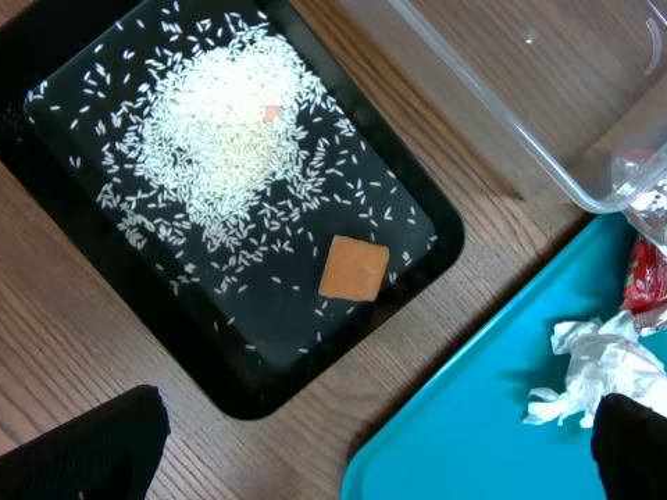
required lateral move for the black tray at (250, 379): left
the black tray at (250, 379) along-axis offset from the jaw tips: 16.5 centimetres
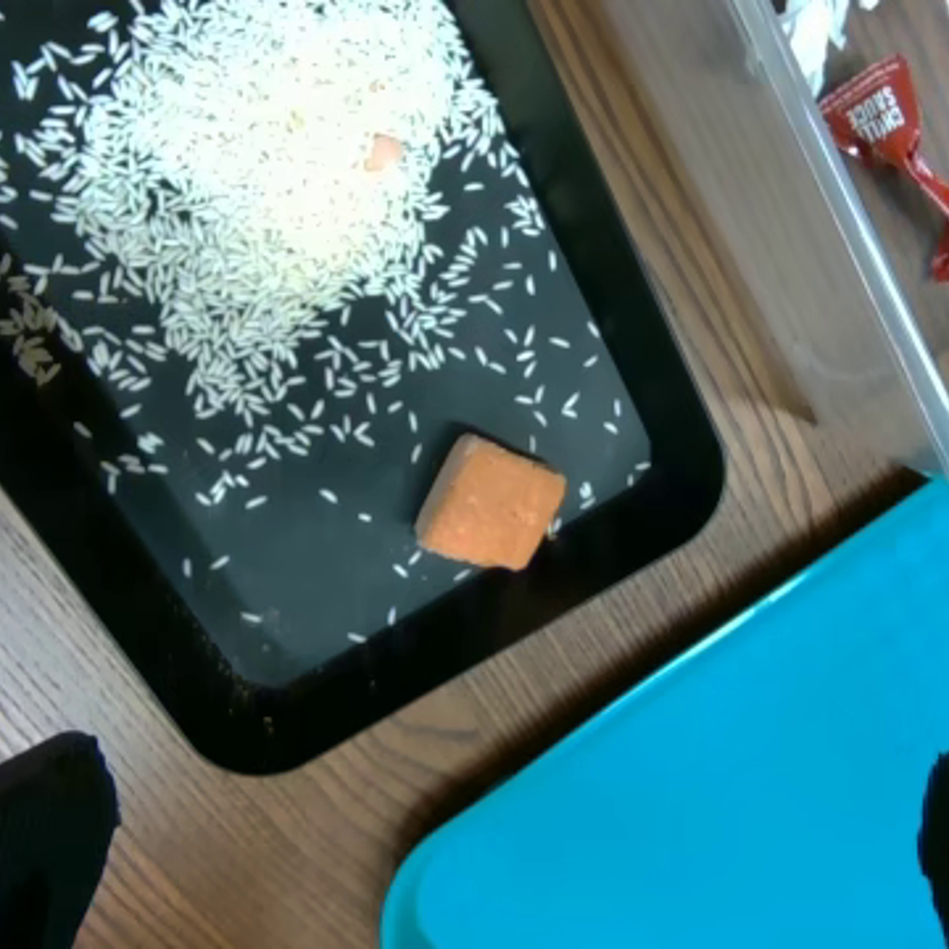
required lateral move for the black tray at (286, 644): left
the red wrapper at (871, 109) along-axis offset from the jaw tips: 23.2 centimetres
